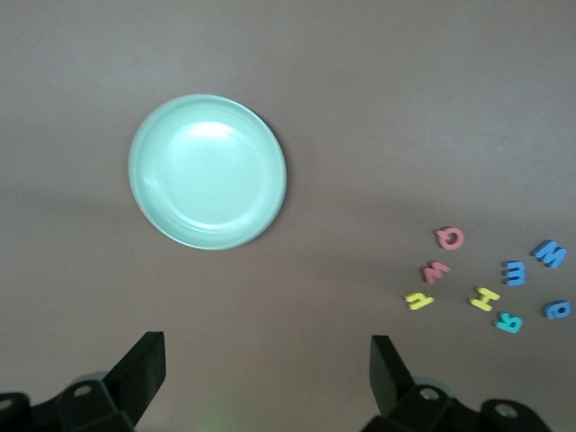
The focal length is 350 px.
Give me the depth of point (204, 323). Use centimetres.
~52.7 cm
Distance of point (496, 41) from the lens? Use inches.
~17.2 in
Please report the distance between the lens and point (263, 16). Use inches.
~16.9 in
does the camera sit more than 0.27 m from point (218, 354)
Yes
